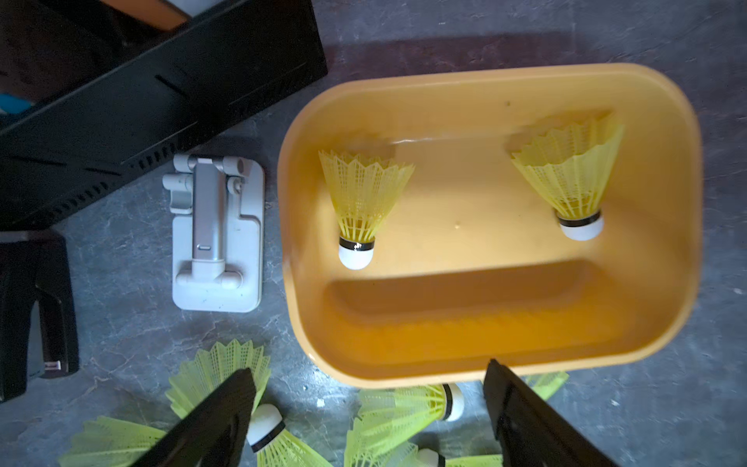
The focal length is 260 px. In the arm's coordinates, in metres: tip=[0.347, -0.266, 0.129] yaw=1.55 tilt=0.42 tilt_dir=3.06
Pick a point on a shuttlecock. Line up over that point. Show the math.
Shuttlecock: pixel (367, 182)
Spot straight below the gripper: (366, 289)
Gap right in the image ≈ 0.000 m
Gap up in the image ≈ 0.075 m
Image right, in the arm's axes = (cos(yaw), sin(yaw)) = (cos(1.55), sin(1.55)) = (0.021, 1.000)
Image up, in the arm's axes = (-sin(yaw), cos(yaw)) = (-1.000, 0.021)
Move = gap right * image right + gap up * image up = 0.000 * (0.021, 1.000) + 0.075 * (-1.000, 0.021) = (-0.075, 0.002) m
New position = tip + move = (0.347, -0.266) + (-0.075, 0.002) = (0.272, -0.264) m
Length of the move = sqrt((-0.075)^2 + 0.002^2) = 0.075 m
Lined up already (within 0.02 m)? 0.075 >= 0.02, so no
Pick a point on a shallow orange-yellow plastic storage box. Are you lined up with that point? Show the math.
Shallow orange-yellow plastic storage box: pixel (478, 286)
Spot straight below the gripper: (366, 289)
Gap right in the image ≈ 0.093 m
Gap up in the image ≈ 0.002 m
Image right, in the arm's axes = (cos(yaw), sin(yaw)) = (cos(1.55), sin(1.55)) = (0.021, 1.000)
Image up, in the arm's axes = (-sin(yaw), cos(yaw)) = (-1.000, 0.021)
Move = gap right * image right + gap up * image up = 0.093 * (0.021, 1.000) + 0.002 * (-1.000, 0.021) = (0.000, 0.093) m
New position = tip + move = (0.347, -0.266) + (0.000, 0.093) = (0.347, -0.173) m
Length of the move = sqrt(0.000^2 + 0.093^2) = 0.093 m
Lined up (within 0.02 m)? 0.093 >= 0.02, so no
